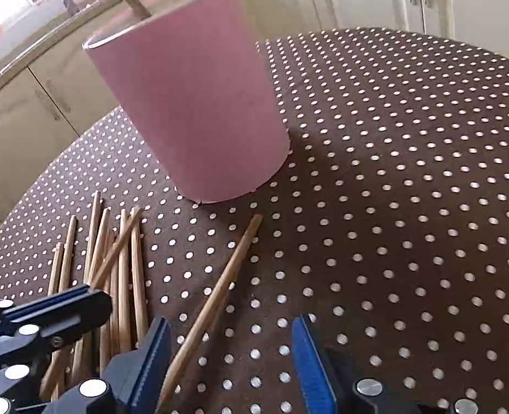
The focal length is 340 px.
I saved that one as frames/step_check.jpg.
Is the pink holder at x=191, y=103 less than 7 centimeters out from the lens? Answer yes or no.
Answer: no
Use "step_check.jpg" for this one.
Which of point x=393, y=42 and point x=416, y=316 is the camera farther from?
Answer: point x=393, y=42
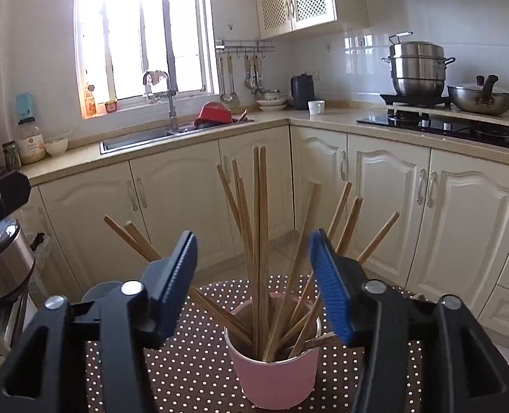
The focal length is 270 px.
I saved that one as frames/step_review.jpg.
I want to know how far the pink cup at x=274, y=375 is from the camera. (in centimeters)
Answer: 18.7
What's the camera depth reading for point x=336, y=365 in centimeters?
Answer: 26.8
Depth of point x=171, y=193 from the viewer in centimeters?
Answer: 119.7
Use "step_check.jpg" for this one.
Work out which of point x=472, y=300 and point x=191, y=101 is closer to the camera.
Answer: point x=472, y=300
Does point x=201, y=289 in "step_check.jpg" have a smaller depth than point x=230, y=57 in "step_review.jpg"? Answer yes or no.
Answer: yes
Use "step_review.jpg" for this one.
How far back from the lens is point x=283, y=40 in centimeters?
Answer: 182.4
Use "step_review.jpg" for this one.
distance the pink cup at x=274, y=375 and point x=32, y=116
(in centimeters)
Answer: 163.9
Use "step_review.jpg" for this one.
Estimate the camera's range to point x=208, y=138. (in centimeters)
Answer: 120.7
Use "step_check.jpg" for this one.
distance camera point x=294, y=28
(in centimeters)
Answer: 120.5
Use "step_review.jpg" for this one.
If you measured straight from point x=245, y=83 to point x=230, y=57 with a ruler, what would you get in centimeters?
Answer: 23.4
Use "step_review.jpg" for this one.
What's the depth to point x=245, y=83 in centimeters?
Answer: 181.7
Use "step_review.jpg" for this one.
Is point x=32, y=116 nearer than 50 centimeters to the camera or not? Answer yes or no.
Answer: no
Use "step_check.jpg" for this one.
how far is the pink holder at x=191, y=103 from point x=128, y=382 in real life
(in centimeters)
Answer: 11.8
